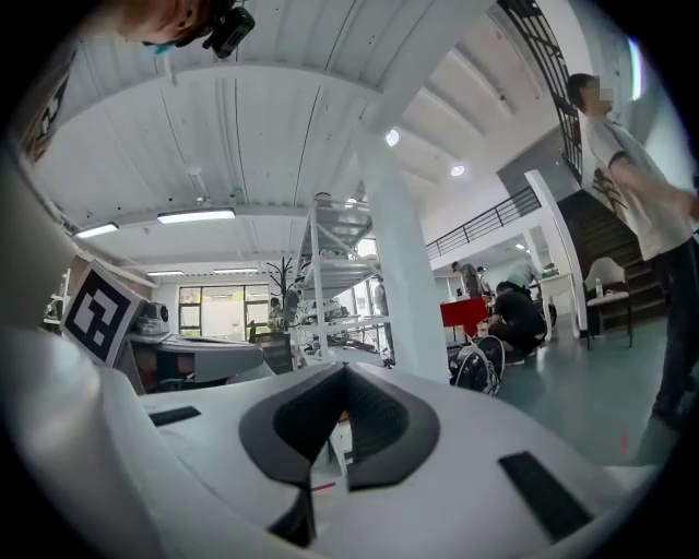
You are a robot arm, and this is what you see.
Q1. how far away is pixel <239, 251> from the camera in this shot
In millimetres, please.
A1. 3261 mm

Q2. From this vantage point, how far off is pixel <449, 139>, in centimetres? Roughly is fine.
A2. 351 cm

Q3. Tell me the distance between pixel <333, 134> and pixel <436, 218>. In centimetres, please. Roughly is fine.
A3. 579 cm

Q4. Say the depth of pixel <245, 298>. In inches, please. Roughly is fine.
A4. 172 in

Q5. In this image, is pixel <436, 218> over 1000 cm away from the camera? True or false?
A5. False

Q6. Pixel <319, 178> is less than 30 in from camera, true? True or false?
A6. False

